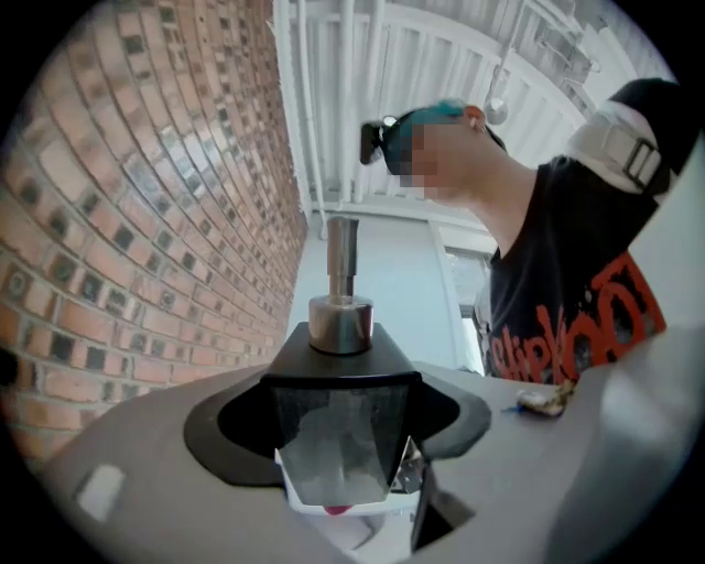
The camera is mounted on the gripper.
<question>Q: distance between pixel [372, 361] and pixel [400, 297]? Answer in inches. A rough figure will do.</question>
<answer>I'd say 53 in.</answer>
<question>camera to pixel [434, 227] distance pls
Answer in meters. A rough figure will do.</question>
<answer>Pixel [434, 227] sits about 1.75 m away.</answer>
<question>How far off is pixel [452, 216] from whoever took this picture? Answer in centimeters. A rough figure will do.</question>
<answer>Looks like 169 cm.</answer>
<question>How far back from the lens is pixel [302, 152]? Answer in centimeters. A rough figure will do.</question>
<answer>Roughly 114 cm from the viewpoint.</answer>
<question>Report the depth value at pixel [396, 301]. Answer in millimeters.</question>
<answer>Pixel [396, 301] sits about 1350 mm away.</answer>
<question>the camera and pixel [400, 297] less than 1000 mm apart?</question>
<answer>Nope</answer>
